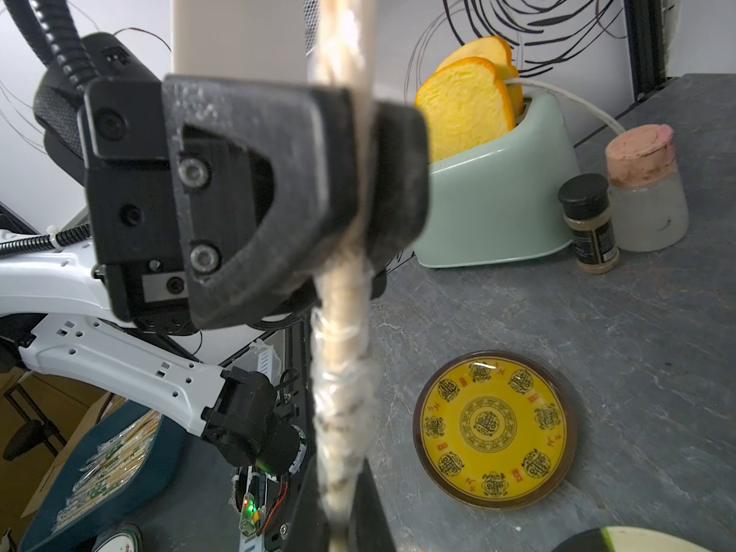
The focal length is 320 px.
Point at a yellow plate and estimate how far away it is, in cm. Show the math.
Position in the image: (494, 422)
Endpoints: (426, 470), (561, 393)
Apparent size = √((561 − 426)² + (470 − 393)²) = 155 px
Actual size ≈ 14.5 cm
Distance = focal length × actual size ÷ apparent size = 320 × 14.5 ÷ 155 = 29.9 cm
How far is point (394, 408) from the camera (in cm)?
40.8
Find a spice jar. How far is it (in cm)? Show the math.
Position in the image: (583, 192)
Endpoints: (580, 174), (596, 273)
Apparent size = √((596 − 580)² + (273 − 174)²) = 100 px
Actual size ≈ 10.8 cm
Distance = focal length × actual size ÷ apparent size = 320 × 10.8 ÷ 100 = 34.6 cm
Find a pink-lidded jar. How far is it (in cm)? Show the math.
Position in the image: (650, 216)
Endpoints: (633, 128), (656, 250)
Apparent size = √((656 − 633)² + (250 − 128)²) = 124 px
Actual size ≈ 12.0 cm
Distance = focal length × actual size ÷ apparent size = 320 × 12.0 ÷ 124 = 31.0 cm
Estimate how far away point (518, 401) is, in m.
0.32
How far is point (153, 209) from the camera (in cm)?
10.6
